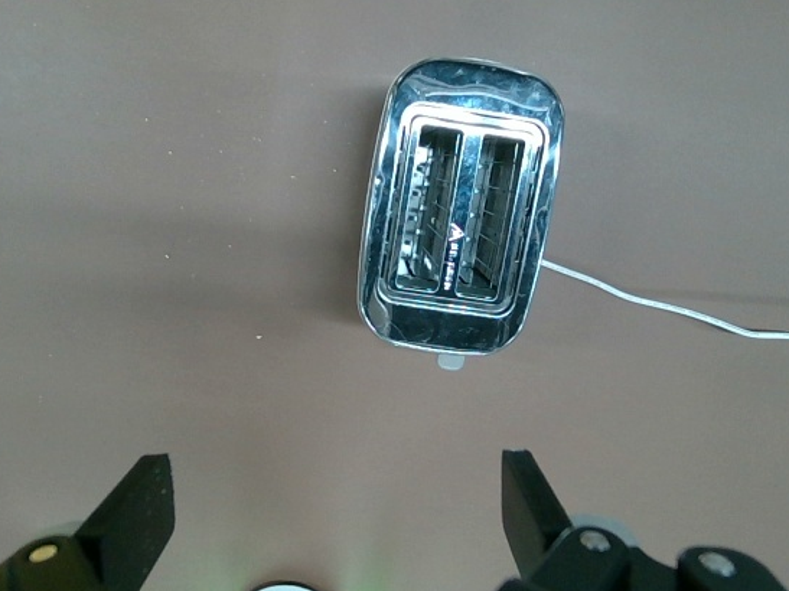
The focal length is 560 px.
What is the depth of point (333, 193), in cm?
63.4
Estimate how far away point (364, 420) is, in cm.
68.3
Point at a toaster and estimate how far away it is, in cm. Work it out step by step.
Position in the image: (462, 221)
Opposite edges: (433, 349), (483, 60)
Size in the image = √((483 - 433)² + (349 - 60)²) = 293 px
Real size ≈ 24.1 cm
Distance from the camera = focal length · real size / size in the image = 560 · 24.1 / 293 = 46.1 cm
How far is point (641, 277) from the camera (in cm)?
65.4
